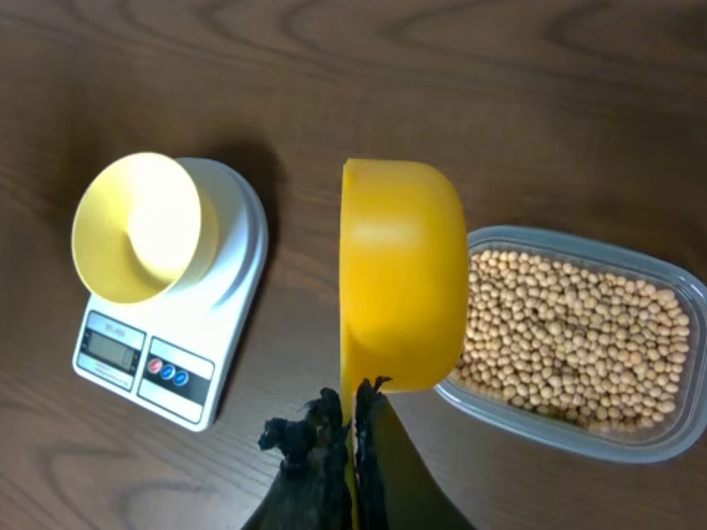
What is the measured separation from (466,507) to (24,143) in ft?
1.86

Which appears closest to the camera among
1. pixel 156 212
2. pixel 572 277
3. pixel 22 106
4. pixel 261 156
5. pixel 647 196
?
pixel 572 277

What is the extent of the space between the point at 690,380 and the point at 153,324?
386 millimetres

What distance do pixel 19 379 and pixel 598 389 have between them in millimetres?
511

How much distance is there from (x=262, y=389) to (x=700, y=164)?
371 mm

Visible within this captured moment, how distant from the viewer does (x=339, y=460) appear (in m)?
0.07

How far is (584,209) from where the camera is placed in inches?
14.16

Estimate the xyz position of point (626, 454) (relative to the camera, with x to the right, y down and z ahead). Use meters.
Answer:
(0.148, 0.103, 0.264)

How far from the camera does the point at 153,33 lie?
0.49m

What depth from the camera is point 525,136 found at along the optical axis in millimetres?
380

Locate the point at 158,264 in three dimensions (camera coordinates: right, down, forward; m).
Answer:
(-0.164, -0.001, 0.395)

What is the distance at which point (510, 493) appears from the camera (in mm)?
340

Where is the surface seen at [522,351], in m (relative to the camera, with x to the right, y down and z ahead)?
(0.104, 0.053, 0.300)

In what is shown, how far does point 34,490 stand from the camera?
0.44 metres

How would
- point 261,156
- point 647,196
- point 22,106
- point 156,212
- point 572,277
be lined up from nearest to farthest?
point 572,277 < point 647,196 < point 156,212 < point 261,156 < point 22,106

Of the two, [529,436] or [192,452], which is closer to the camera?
[529,436]

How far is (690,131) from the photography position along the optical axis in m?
0.35

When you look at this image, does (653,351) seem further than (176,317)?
No

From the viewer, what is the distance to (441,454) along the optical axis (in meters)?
0.36

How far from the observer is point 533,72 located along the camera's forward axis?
386mm

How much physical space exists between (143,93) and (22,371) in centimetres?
30.6

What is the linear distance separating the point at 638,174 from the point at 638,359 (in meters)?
0.15

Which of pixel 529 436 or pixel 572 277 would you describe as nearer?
pixel 529 436
